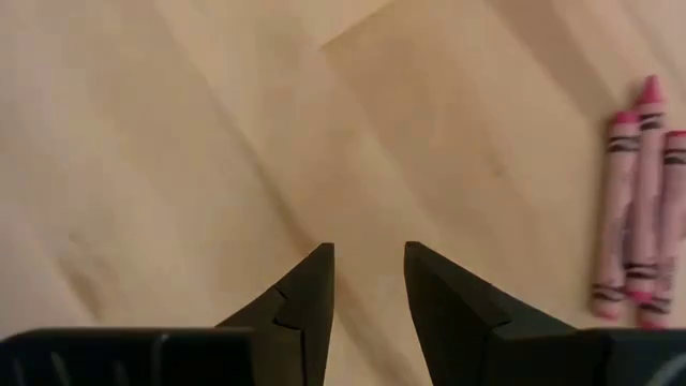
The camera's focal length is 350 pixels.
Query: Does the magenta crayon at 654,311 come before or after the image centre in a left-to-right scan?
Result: After.
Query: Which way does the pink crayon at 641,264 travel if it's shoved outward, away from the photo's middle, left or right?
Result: Right.
